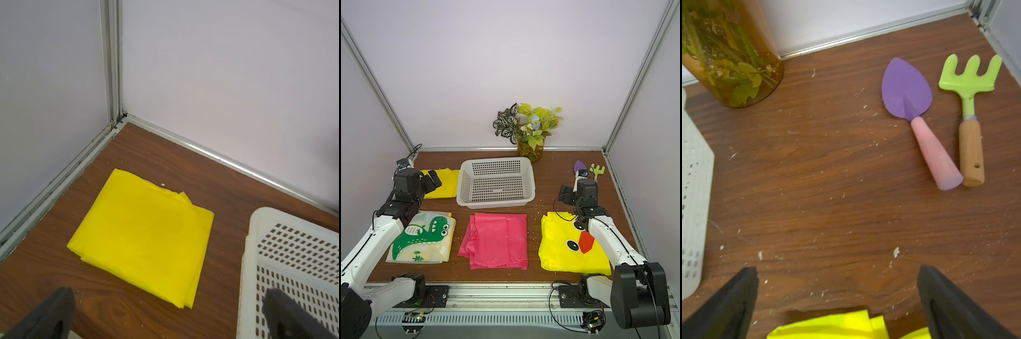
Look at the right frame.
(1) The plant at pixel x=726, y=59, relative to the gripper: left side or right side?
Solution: left
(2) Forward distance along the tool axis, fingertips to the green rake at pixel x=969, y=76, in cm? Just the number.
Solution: 23.7
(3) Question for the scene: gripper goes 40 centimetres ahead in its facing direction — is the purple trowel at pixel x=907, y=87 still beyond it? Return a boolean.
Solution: False
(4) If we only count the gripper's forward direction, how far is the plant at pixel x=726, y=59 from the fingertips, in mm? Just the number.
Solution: 261
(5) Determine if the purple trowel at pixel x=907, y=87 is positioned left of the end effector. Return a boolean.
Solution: False
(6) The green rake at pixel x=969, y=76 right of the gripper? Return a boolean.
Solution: True
